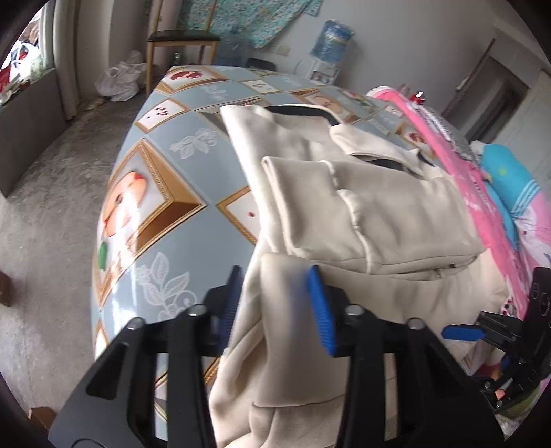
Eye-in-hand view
- Could you estimate how far the spot at (370, 292) is from the camera?
A: 24.3 centimetres
B: 7.9 centimetres
C: 42.6 centimetres
D: 13.9 centimetres
- D
- Distance from camera to the spot at (106, 163) minus distance to the spot at (308, 88): what is it?
A: 61.0 centimetres
B: 97.5 centimetres
C: 23.9 centimetres
D: 38.2 centimetres
- C
- The spot at (224, 339) or the spot at (363, 105): which one is farther away from the camera?
A: the spot at (363, 105)
B: the spot at (224, 339)
- A
- Along the viewing direction, how far away is the spot at (256, 89)?
A: 7.8 centimetres
B: 16.0 centimetres
C: 33.0 centimetres
- C
- What's the camera depth reading for the spot at (172, 150)?
A: 35.1 centimetres
B: 119.7 centimetres
C: 19.0 centimetres
D: 64.8 centimetres
- C
- Please estimate how far the spot at (363, 105) lies from the spot at (308, 88).
A: 8.5 centimetres
B: 18.7 centimetres
C: 90.2 centimetres
D: 41.1 centimetres
- B
